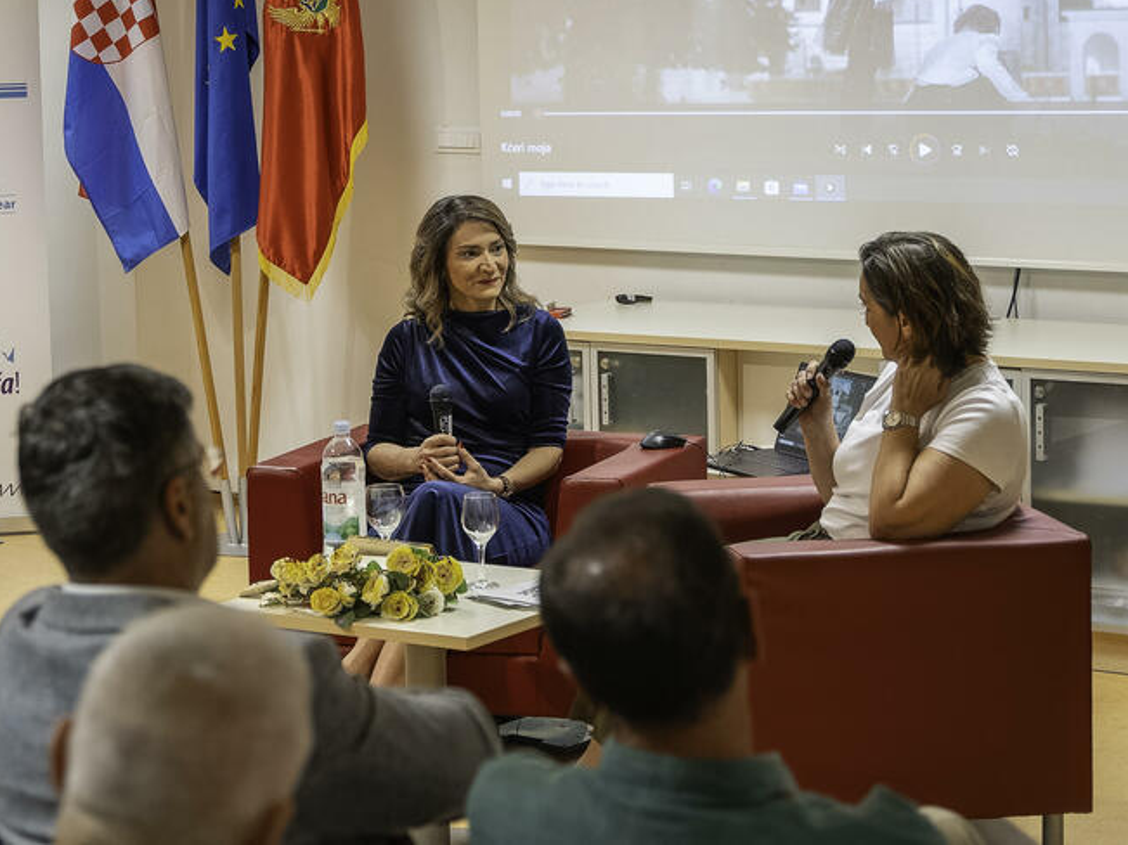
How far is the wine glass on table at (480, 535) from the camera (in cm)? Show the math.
Endpoints: (490, 492), (480, 578)
True size ≈ 17.3 cm
Apparent size = √((490 − 480)² + (578 − 492)²) = 87 px
Focal length ≈ 1760 px
Distance = focal length × true size / apparent size = 1760 × 17.3 / 87 = 350.0 cm
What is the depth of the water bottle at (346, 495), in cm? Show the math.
Endpoints: (338, 420), (342, 544)
True size ≈ 28.9 cm
Apparent size = √((342 − 338)² + (544 − 420)²) = 124 px
Distance = focal length × true size / apparent size = 1760 × 28.9 / 124 = 410.2 cm
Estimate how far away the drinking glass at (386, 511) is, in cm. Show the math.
Endpoints: (385, 482), (386, 540)
True size ≈ 12.3 cm
Apparent size = √((386 − 385)² + (540 − 482)²) = 58 px
Distance = focal length × true size / apparent size = 1760 × 12.3 / 58 = 373.2 cm
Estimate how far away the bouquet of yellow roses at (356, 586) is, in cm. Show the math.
Endpoints: (245, 594), (465, 579)
True size ≈ 42.5 cm
Apparent size = √((465 − 245)² + (594 − 579)²) = 221 px
Distance = focal length × true size / apparent size = 1760 × 42.5 / 221 = 338.5 cm
